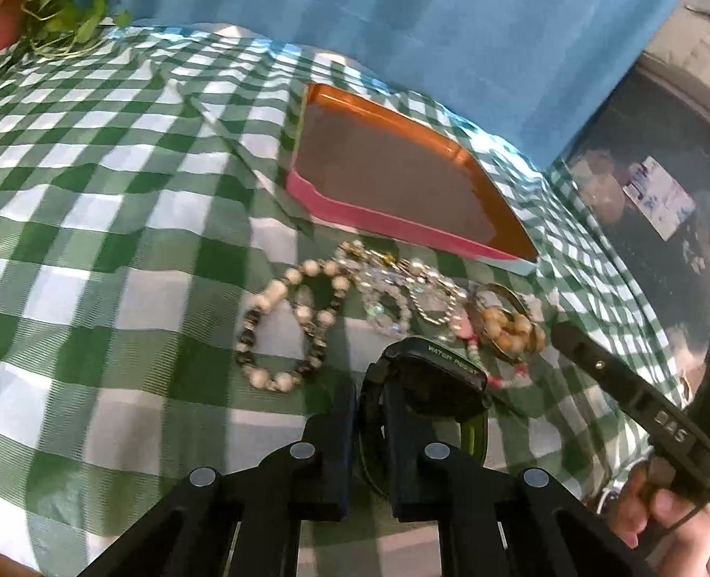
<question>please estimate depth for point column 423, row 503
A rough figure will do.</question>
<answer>6 centimeters or so.</answer>
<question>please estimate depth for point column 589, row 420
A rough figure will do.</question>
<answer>20 centimeters or so.</answer>
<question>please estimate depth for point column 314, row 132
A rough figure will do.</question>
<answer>29 centimeters or so.</answer>
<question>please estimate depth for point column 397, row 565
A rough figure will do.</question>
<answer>10 centimeters or so.</answer>
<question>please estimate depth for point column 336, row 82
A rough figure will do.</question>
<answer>41 centimeters or so.</answer>
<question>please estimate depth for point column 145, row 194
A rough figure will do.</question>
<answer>16 centimeters or so.</answer>
